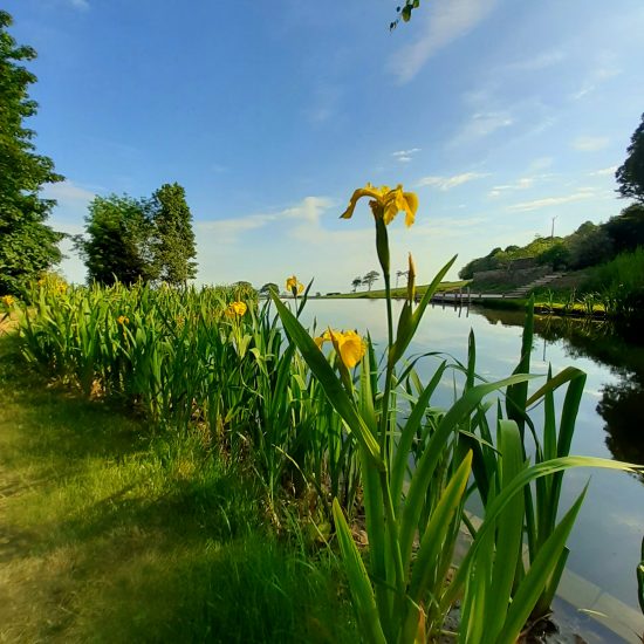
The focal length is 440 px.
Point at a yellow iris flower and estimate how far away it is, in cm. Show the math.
Pixel: (385, 203)
Opposite edges: (349, 200), (417, 205)
Size in the image = √((417 - 349)² + (205 - 200)²) = 68 px
True size ≈ 8.0 cm
Depth = focal length · true size / size in the image = 440 · 8.0 / 68 = 51.8 cm
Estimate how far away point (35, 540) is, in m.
0.604
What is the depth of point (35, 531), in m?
0.610
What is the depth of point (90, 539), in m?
0.603
